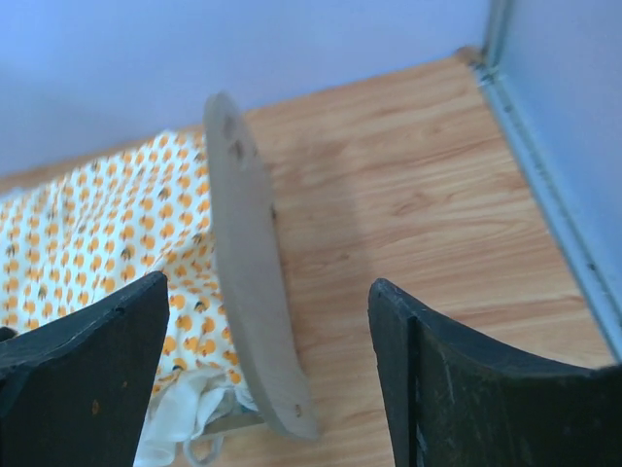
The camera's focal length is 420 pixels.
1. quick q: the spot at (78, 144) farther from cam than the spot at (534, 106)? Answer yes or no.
yes
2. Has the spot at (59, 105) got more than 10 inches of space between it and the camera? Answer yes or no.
yes
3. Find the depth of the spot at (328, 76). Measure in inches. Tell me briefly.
The depth of the spot at (328, 76) is 29.0 inches.
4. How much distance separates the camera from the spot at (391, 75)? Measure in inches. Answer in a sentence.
The distance from the camera to the spot at (391, 75) is 29.2 inches.
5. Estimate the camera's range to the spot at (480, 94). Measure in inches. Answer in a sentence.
From the look of it, the spot at (480, 94) is 26.8 inches from the camera.
